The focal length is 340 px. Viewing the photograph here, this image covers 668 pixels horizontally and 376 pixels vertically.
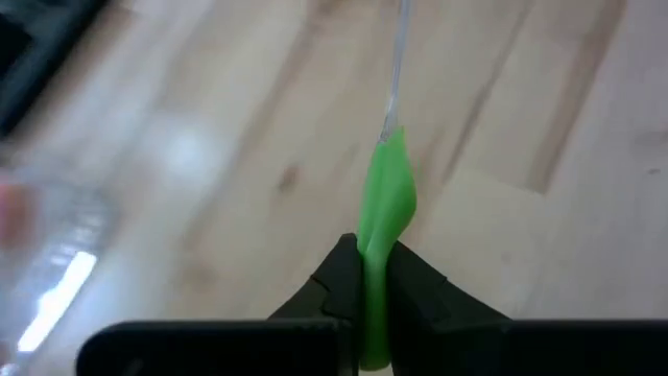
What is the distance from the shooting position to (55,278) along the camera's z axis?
228mm

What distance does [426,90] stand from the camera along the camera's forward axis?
0.632 ft

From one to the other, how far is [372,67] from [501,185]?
0.105m

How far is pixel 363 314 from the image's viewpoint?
3.18 inches

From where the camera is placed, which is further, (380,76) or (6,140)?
(6,140)

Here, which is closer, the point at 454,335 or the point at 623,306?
the point at 454,335

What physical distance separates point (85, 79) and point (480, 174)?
33.4 centimetres

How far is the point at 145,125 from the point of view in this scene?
25.3 centimetres

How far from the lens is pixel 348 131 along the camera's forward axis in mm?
199

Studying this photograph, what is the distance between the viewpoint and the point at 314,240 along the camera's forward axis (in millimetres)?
182

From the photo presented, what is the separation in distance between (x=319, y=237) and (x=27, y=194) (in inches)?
9.94

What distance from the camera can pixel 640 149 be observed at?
0.493 feet

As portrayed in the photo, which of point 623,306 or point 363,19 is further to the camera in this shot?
point 363,19

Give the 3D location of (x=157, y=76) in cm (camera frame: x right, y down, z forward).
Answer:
(-14.4, -9.1, 26.8)

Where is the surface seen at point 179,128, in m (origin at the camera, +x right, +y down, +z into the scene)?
(-0.113, -0.044, 0.241)

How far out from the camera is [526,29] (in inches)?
7.35

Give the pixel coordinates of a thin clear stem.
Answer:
(397, 52)

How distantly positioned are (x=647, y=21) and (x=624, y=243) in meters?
0.116
